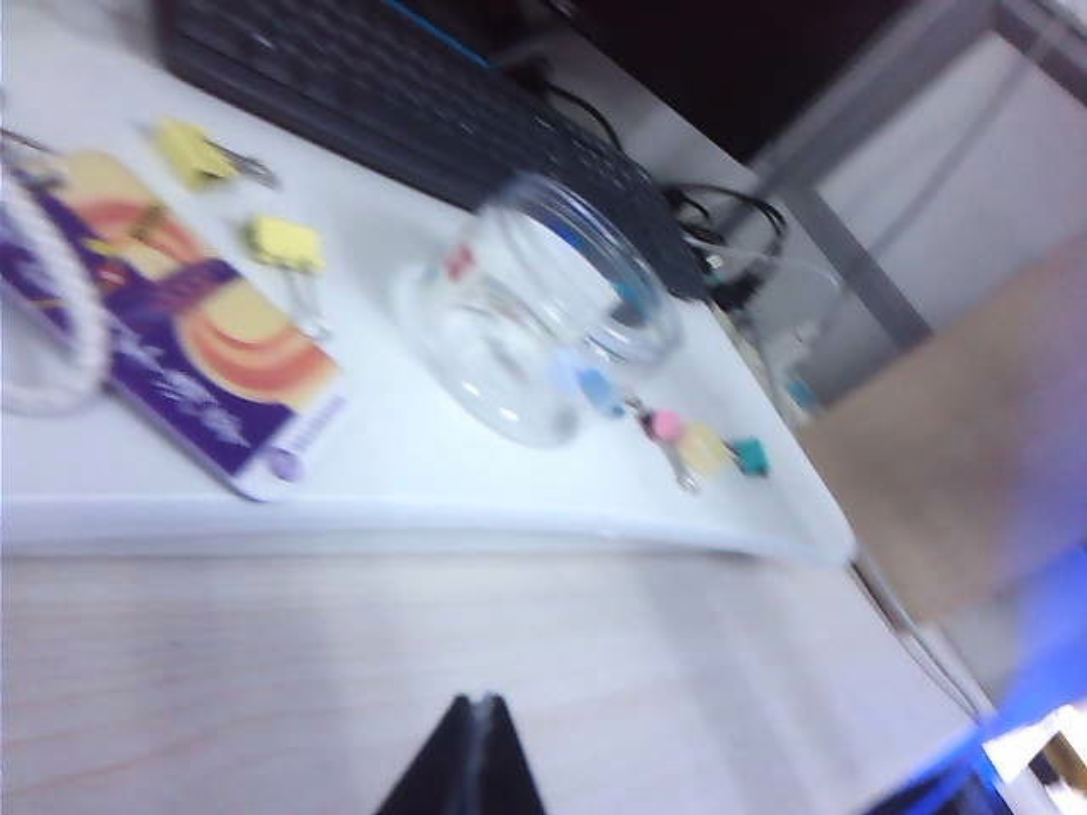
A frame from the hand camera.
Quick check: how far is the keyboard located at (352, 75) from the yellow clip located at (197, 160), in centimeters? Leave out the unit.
12.9
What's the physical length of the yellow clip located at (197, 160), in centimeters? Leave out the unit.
2.7
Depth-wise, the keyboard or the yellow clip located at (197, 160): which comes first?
yellow clip
